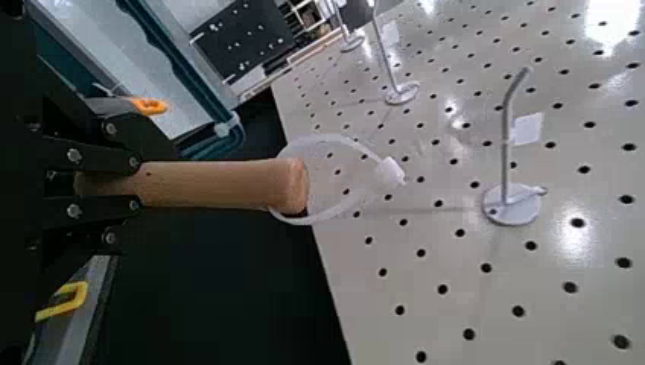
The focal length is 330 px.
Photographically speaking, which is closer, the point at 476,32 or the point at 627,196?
the point at 627,196

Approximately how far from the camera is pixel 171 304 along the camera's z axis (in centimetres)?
32.7

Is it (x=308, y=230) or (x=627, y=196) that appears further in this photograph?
(x=308, y=230)

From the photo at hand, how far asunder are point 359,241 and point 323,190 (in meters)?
0.07

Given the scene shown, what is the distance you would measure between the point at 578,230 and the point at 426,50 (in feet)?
0.87

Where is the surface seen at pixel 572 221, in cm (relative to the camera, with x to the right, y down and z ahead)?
(14.7, 2.2, 19.3)

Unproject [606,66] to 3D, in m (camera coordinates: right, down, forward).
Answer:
(0.218, -0.092, 0.252)

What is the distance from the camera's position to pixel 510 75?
0.29m

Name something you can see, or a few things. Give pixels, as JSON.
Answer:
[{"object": "tan handle", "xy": [213, 184]}]

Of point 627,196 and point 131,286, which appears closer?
point 627,196

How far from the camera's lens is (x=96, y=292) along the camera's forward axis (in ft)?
0.63

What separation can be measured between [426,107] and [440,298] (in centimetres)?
18.7

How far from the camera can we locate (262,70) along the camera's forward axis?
15.048 ft

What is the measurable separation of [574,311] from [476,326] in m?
0.05

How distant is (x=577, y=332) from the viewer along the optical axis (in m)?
0.16

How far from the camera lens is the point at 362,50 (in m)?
0.45

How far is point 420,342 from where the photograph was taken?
187mm

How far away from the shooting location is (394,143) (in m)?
0.30
